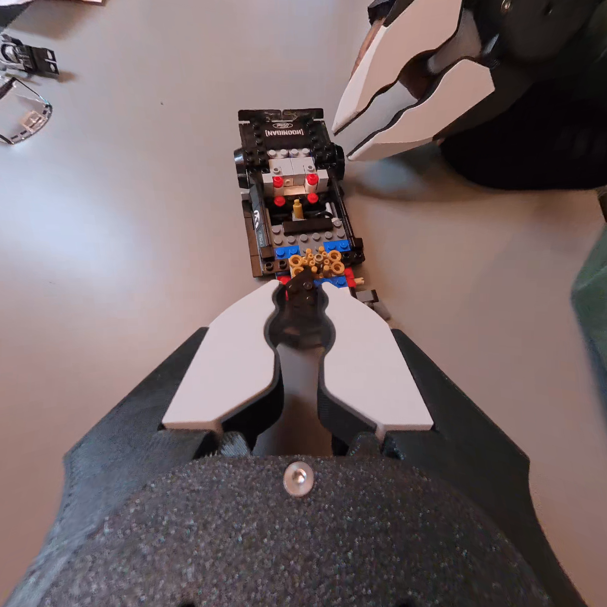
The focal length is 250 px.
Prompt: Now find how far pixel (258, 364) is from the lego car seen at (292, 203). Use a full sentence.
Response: A string stretched from the lego car seen at (292, 203) to pixel (258, 364) would measure 13.3 centimetres.

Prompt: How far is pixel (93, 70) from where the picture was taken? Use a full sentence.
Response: Pixel (93, 70) sits 22.7 centimetres from the camera.

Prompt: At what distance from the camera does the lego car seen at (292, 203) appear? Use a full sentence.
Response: The depth of the lego car seen at (292, 203) is 17.7 centimetres.

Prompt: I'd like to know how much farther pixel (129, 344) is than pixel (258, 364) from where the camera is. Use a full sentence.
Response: Depth-wise, pixel (129, 344) exceeds pixel (258, 364) by 7.2 centimetres.

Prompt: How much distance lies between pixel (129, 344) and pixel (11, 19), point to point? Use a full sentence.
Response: The direct distance between pixel (129, 344) and pixel (11, 19) works out to 34.7 centimetres.

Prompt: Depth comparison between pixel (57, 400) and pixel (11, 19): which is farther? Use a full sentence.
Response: Of pixel (57, 400) and pixel (11, 19), the one with the larger depth is pixel (11, 19).

